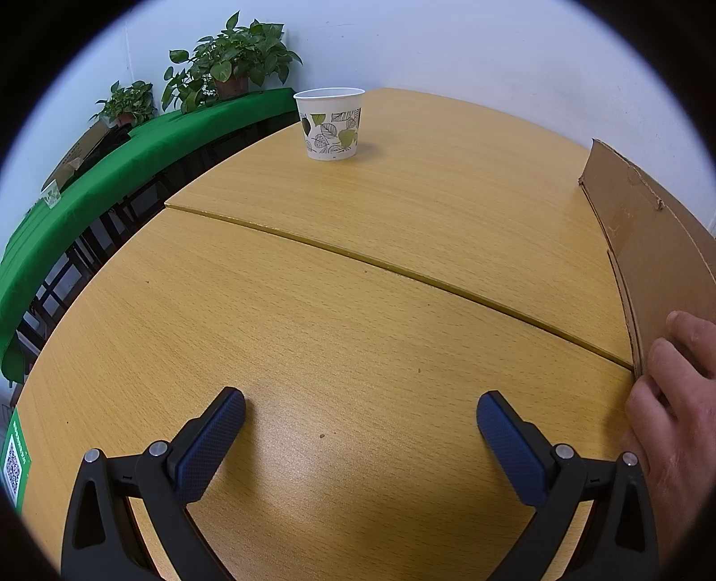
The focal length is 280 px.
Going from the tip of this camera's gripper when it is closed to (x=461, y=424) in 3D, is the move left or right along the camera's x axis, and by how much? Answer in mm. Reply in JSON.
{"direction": "right", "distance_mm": 47}

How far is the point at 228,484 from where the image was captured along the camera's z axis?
95 mm

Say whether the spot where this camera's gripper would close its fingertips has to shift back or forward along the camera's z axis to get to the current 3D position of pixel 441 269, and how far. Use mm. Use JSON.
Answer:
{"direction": "forward", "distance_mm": 40}

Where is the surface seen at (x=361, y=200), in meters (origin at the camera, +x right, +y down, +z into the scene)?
(0.001, -0.091, 0.217)

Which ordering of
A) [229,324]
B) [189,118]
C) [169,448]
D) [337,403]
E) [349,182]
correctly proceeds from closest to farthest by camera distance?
[169,448], [337,403], [229,324], [349,182], [189,118]

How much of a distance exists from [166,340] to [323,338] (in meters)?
0.101

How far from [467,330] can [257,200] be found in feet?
0.669

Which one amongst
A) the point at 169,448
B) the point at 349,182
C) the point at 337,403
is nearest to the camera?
the point at 169,448

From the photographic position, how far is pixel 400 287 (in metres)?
0.162

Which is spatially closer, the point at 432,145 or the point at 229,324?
the point at 229,324

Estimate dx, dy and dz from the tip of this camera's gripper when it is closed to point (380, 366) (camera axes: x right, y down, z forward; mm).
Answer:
(10, -7, 2)

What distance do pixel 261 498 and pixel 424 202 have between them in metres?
0.234

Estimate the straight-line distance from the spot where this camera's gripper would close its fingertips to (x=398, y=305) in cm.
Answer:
4.9

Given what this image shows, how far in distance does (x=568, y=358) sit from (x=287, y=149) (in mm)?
356

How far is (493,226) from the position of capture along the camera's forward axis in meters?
0.201

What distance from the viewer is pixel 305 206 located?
213 mm

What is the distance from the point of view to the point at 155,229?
21.2 cm

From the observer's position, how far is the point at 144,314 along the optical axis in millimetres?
150

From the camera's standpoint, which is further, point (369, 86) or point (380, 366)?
point (369, 86)

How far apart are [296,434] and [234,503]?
46 millimetres

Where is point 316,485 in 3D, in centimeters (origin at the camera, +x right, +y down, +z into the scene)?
(-1.9, 7.5, 9.8)

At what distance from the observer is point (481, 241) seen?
18.9 centimetres

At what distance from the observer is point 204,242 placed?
7.59 inches

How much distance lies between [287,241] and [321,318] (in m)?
0.073

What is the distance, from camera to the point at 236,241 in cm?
19.0

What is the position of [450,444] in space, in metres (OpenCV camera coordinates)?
(0.041, 0.061, 0.108)

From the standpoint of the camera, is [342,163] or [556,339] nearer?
[556,339]
